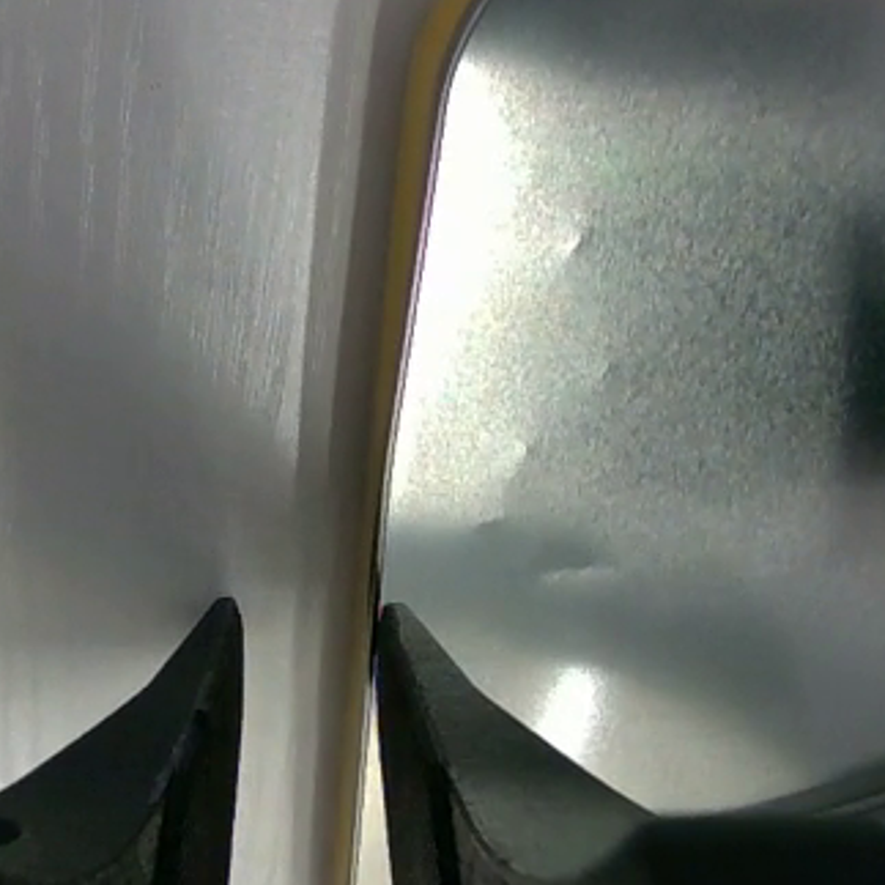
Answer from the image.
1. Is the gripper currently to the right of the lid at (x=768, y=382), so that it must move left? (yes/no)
No.
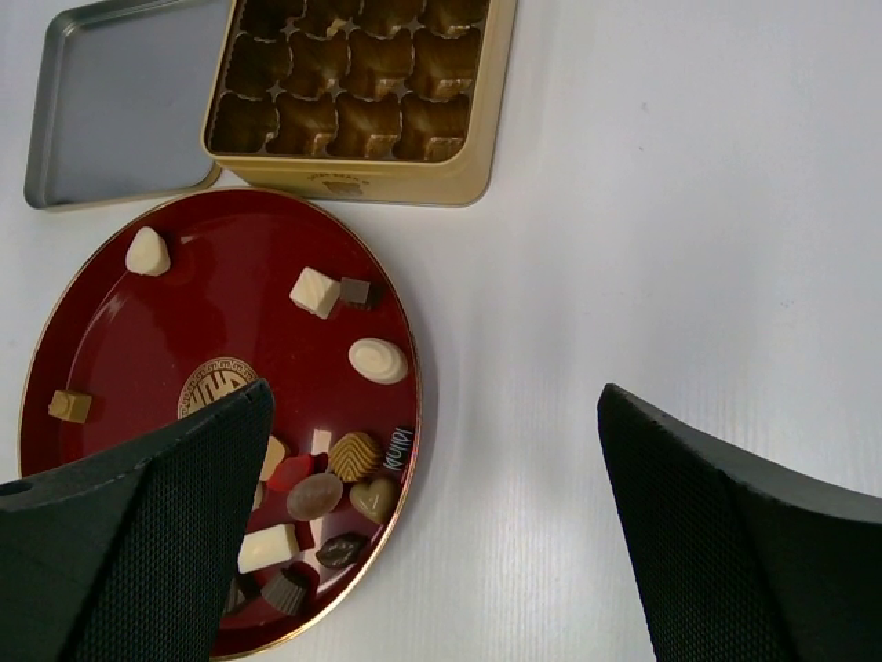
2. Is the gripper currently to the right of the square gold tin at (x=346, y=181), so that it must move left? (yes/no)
Yes.
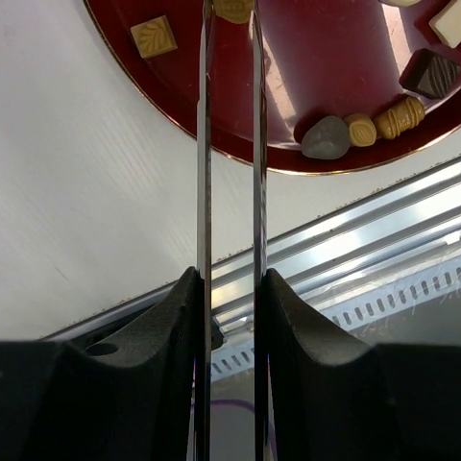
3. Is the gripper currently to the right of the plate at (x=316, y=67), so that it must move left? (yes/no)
No.
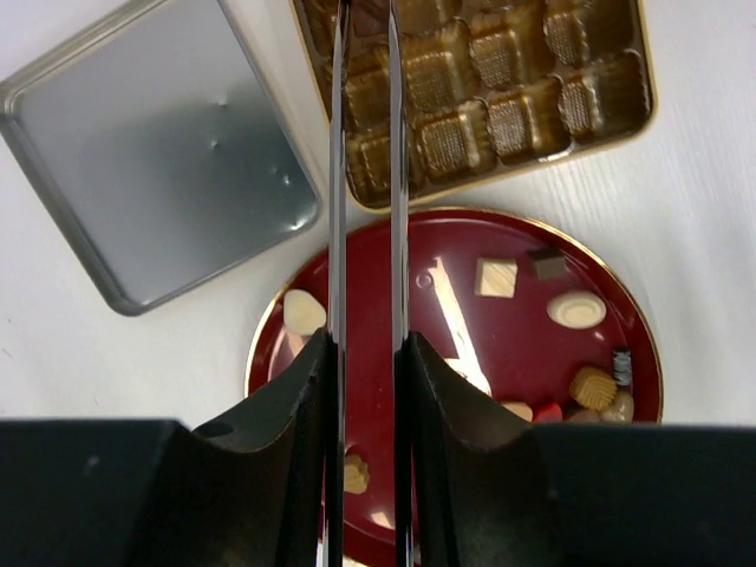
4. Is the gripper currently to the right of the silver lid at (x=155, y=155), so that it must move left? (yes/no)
Yes.
